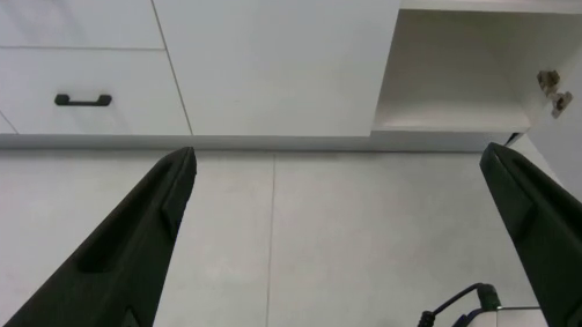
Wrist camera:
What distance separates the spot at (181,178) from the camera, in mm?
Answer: Somewhere near 112 mm.
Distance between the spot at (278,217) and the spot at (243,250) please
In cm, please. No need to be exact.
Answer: Just about 10 cm.
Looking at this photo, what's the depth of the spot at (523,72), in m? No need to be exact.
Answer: Looks like 0.77 m.
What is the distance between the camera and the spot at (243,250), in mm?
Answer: About 714 mm.
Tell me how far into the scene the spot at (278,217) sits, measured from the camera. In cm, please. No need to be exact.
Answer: Somewhere near 76 cm.
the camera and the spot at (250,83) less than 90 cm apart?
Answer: Yes.
